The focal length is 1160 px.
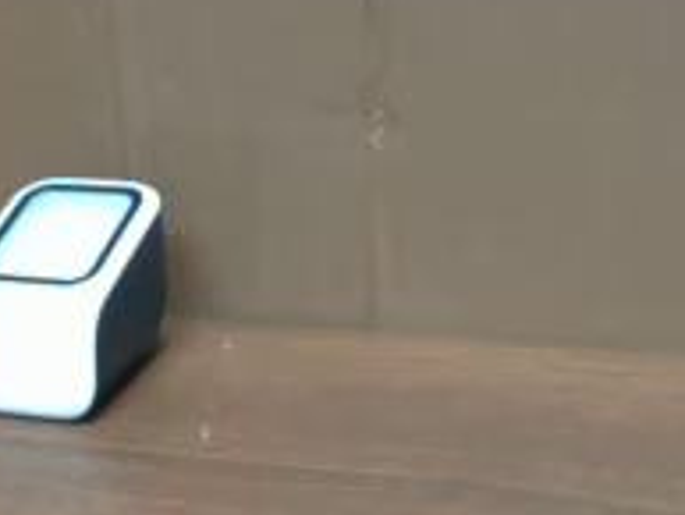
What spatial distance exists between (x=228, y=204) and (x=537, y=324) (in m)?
0.188

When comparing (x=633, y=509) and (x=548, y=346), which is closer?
(x=633, y=509)

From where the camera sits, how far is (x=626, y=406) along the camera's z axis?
1.856 feet

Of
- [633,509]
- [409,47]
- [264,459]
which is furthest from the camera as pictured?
[409,47]

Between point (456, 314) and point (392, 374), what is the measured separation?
6.7 cm

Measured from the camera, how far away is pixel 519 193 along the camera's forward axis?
0.619 meters

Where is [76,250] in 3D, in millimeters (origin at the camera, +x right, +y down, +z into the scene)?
(-136, -3, 584)

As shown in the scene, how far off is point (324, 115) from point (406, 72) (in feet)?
0.169

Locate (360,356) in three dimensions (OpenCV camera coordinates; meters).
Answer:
(0.009, 0.055, 0.630)

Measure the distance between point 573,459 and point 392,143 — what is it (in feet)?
0.667

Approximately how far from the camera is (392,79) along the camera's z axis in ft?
2.025

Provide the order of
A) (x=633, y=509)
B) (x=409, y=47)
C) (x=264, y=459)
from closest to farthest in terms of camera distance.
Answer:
(x=633, y=509) → (x=264, y=459) → (x=409, y=47)

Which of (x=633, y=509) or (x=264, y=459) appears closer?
(x=633, y=509)

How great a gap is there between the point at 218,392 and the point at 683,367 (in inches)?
9.50

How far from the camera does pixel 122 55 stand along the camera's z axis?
657 millimetres

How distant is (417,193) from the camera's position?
2.081ft

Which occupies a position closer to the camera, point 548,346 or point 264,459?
point 264,459

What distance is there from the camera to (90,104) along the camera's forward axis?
673 mm

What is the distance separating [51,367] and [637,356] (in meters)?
0.306

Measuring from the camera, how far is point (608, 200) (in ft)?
1.991

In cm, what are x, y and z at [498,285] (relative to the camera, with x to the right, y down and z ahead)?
(8.5, 1.7, 63.8)

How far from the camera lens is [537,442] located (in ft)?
1.748

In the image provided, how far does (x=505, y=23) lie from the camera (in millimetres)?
592
